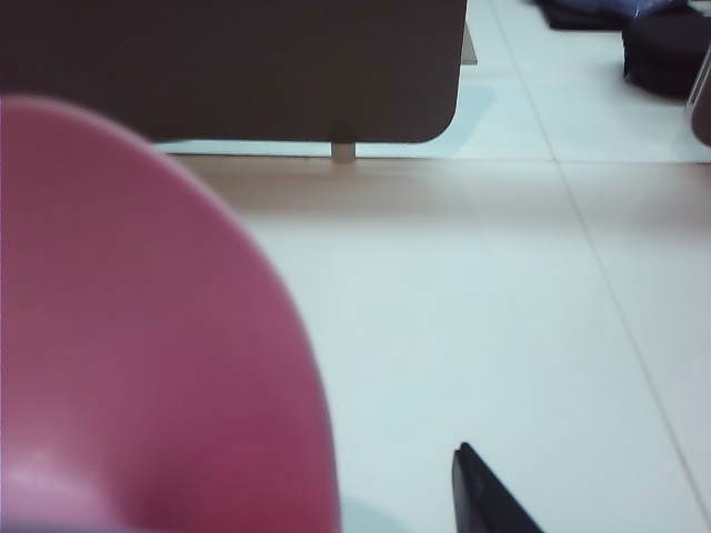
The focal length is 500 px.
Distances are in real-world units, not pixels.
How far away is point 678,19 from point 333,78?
19.84 inches

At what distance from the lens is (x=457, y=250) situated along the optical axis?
38.9cm

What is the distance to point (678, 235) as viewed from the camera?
39.8 cm

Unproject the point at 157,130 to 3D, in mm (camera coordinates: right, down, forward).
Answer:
(-197, -129, 488)

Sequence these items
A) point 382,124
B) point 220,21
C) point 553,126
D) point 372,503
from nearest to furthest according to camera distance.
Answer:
1. point 372,503
2. point 220,21
3. point 382,124
4. point 553,126

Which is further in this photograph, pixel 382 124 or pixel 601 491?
pixel 382 124

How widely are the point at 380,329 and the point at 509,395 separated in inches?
3.47

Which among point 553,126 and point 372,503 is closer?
point 372,503

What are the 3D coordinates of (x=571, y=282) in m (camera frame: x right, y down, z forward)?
(0.148, 0.013, 0.359)

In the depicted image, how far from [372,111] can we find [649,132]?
0.302m

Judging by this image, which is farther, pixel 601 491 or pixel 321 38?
pixel 321 38

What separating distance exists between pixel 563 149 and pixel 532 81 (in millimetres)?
184

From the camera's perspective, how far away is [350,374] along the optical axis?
300 millimetres

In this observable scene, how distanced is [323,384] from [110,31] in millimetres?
356

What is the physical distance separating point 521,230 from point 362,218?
0.425 feet

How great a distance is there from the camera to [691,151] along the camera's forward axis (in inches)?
19.75

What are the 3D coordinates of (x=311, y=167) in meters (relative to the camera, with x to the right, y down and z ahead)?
(-0.049, -0.096, 0.493)

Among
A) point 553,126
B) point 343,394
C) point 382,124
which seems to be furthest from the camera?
point 553,126

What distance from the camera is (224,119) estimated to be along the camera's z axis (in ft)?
1.564

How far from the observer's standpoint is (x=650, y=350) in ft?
1.019

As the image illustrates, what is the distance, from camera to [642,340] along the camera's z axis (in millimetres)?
317

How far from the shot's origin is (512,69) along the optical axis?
68.7cm

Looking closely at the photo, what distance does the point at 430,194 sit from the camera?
450 millimetres
